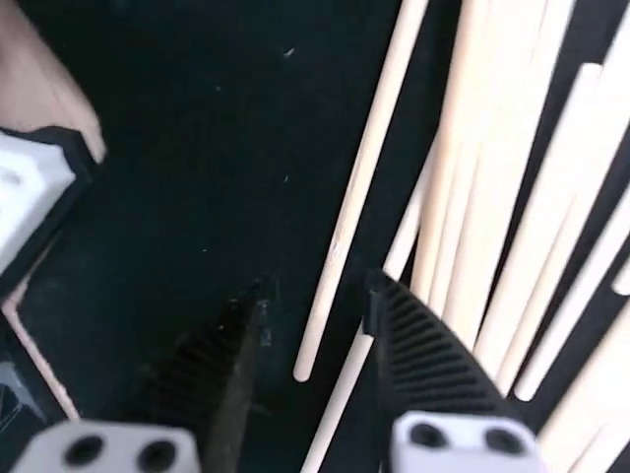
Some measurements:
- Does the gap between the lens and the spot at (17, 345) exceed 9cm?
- Yes.
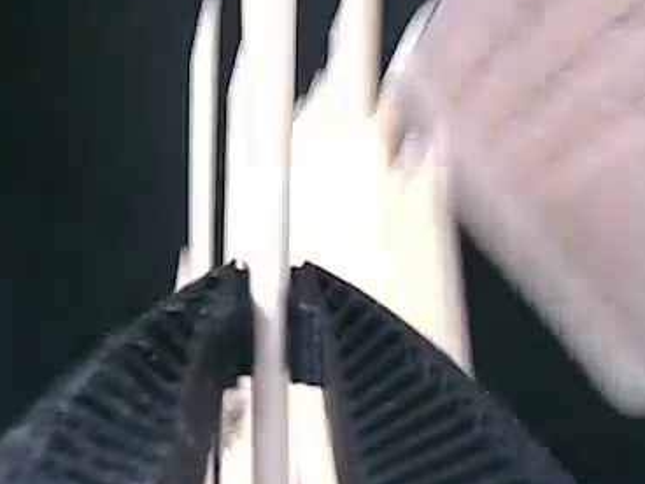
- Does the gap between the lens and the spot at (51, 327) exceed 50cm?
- No.
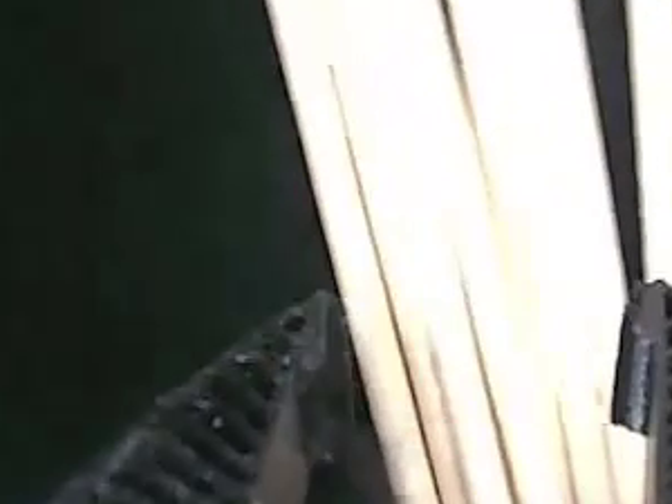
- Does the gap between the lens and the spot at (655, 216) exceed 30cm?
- No.
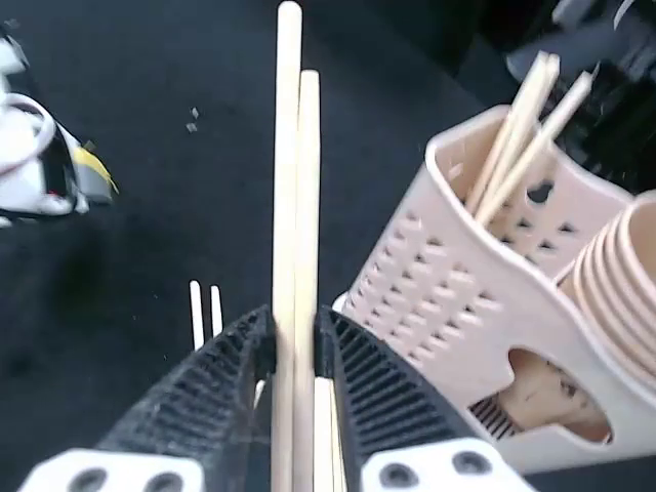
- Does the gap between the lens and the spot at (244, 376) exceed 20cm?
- No.
